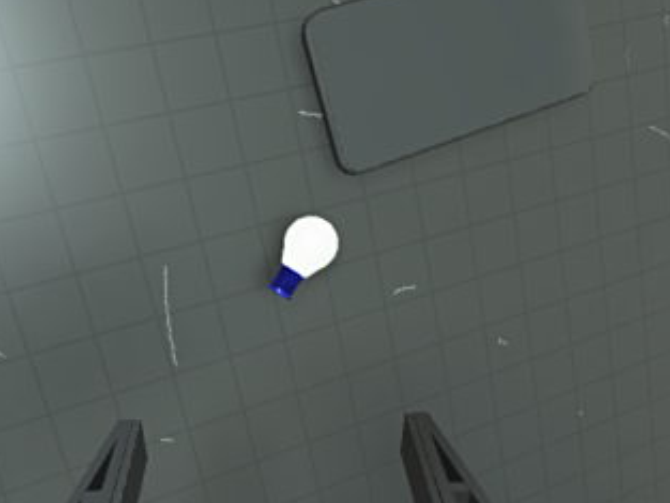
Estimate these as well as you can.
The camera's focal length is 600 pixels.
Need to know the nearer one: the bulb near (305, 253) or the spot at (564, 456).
the bulb near (305, 253)
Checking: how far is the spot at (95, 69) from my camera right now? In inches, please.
about 9.2 inches
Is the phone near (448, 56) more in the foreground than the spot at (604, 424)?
yes
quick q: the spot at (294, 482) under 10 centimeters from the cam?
no
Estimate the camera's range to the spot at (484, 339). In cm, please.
about 32.4 centimeters
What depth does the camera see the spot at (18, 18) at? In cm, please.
about 22.2 centimeters
